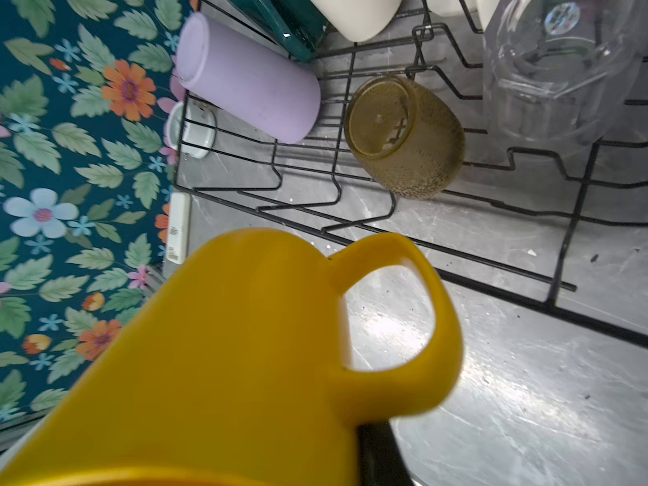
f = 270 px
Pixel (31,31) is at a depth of 48.2 cm.
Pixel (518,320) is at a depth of 21.8 cm.
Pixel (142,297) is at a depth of 70.6 cm.
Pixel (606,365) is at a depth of 18.3 cm.
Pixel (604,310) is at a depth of 18.3 cm.
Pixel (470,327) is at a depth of 24.1 cm.
